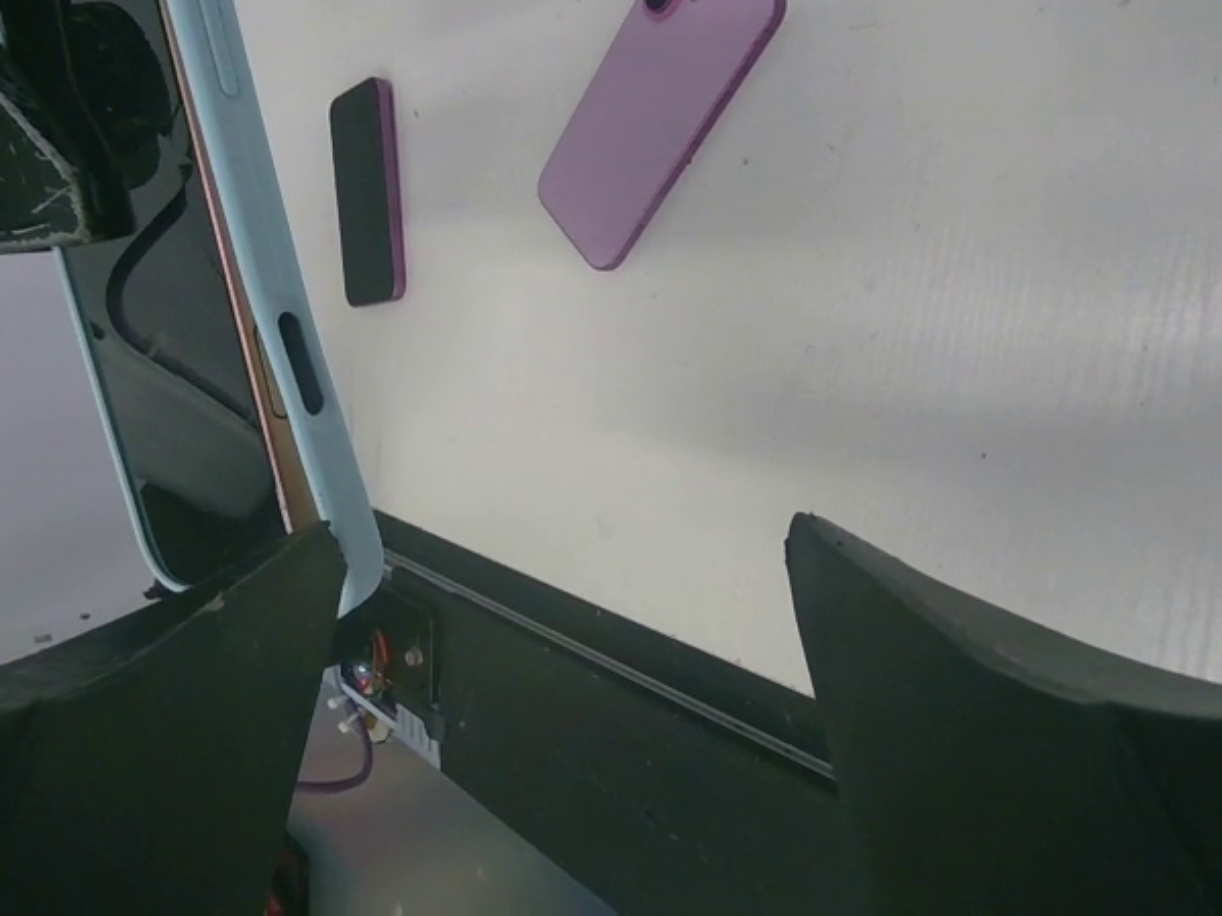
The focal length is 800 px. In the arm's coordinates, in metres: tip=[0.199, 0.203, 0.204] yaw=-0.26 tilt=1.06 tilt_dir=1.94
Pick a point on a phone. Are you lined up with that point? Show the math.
Phone: at (706, 13)
Going straight down, the gripper lands at: (960, 444)
Gap right in the picture ~ -0.104 m
Gap up in the picture ~ 0.174 m
Picture right, in the arm's axes = (cos(yaw), sin(yaw)) = (cos(-0.26), sin(-0.26)) = (0.966, -0.257)
Picture up, in the arm's axes = (-sin(yaw), cos(yaw)) = (0.257, 0.966)
Move = gap right * picture right + gap up * picture up = -0.104 * (0.966, -0.257) + 0.174 * (0.257, 0.966) = (-0.056, 0.195) m
Goal = tip + move = (0.199, 0.203) + (-0.056, 0.195) = (0.143, 0.398) m
Length of the move = sqrt((-0.056)**2 + 0.195**2) = 0.203 m
Lined up (within 0.02 m)? 0.203 >= 0.02, so no
